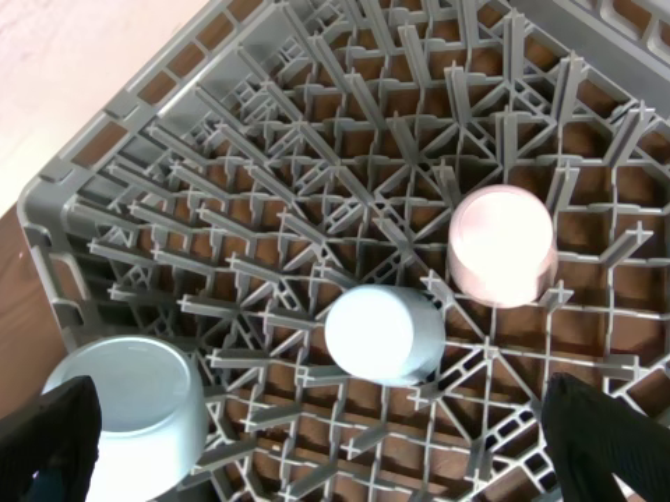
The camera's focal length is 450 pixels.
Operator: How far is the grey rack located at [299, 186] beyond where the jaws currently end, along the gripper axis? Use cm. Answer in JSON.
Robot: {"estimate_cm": 34.0}
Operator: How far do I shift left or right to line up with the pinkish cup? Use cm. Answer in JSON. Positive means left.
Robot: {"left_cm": -10.1}
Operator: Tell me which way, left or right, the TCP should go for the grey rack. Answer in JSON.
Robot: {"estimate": "left"}
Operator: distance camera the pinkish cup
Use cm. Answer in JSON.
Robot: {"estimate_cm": 26.1}
